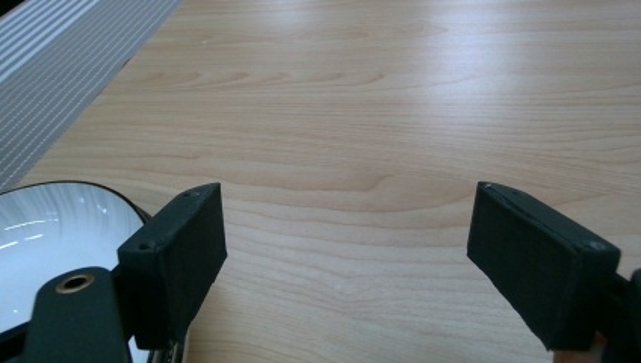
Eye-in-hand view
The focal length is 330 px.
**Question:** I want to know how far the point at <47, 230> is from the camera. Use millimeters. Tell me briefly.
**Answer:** Looks like 179 millimeters.

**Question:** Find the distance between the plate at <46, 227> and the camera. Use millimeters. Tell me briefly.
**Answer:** About 179 millimeters.

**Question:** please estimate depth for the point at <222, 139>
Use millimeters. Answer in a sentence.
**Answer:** The depth is 243 millimeters.

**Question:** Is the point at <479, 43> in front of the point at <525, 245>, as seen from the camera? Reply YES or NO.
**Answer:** NO

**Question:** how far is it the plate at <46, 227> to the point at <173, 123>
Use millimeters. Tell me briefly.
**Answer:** 117 millimeters or so.

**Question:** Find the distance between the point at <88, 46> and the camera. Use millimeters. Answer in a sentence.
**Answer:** I'd estimate 379 millimeters.

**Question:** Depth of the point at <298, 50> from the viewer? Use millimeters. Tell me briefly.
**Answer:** 295 millimeters or so.

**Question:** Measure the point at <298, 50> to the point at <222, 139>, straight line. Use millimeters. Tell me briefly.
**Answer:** Looks like 114 millimeters.

